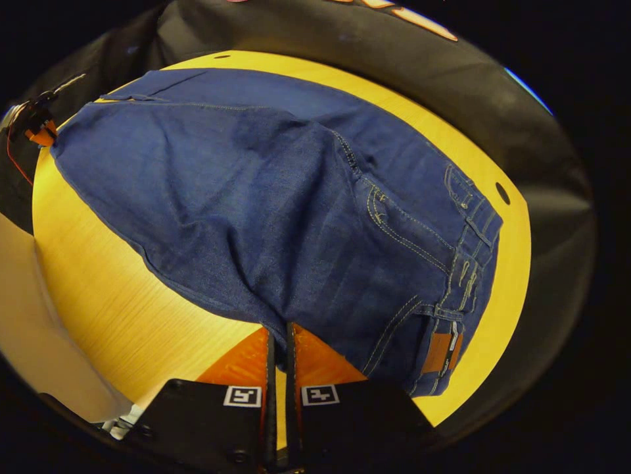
Looking through the camera, the spot at (234, 258) is about 13.6 cm away.
The vector from the spot at (199, 252) to the spot at (162, 214) has a length of 5.4 cm.
From where the picture was taken, the spot at (179, 305) is about 12.9 cm away.
